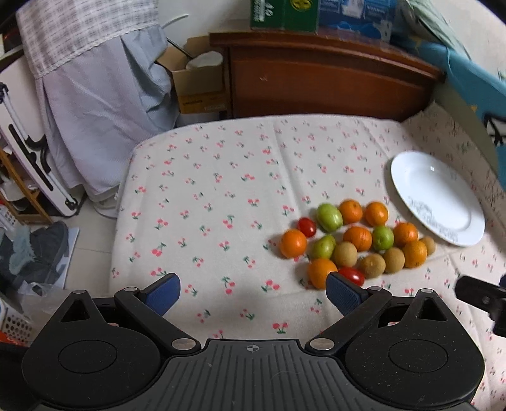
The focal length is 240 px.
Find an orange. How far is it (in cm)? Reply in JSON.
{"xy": [320, 267], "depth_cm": 21.1}
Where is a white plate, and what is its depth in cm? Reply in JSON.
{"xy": [433, 190], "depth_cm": 30.8}
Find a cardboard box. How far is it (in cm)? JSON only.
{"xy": [199, 87], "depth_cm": 51.2}
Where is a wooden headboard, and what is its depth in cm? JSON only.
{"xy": [331, 71], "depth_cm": 36.7}
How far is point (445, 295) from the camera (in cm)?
20.5
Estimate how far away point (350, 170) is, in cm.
33.1
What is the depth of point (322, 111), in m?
0.441
